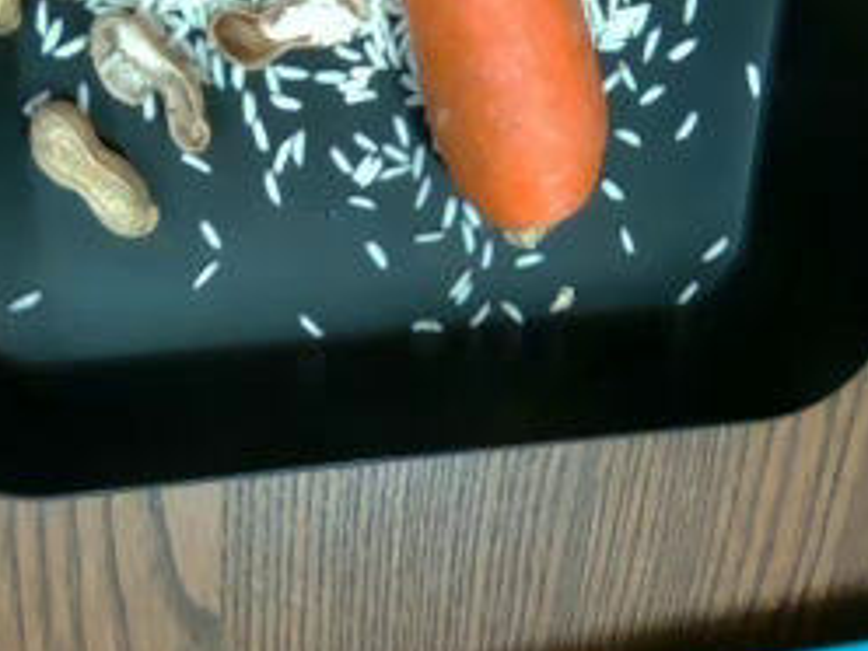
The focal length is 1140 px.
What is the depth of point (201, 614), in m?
0.264
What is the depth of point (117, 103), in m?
0.206
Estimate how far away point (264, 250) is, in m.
0.225
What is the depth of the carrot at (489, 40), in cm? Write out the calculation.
Actual size ≈ 2.9 cm
Edges: (418, 55), (587, 22)
Size in the image = √((587 - 418)² + (55 - 22)²) = 172 px
Distance from the camera = focal length × actual size / size in the image = 1140 × 2.9 / 172 = 19.2 cm
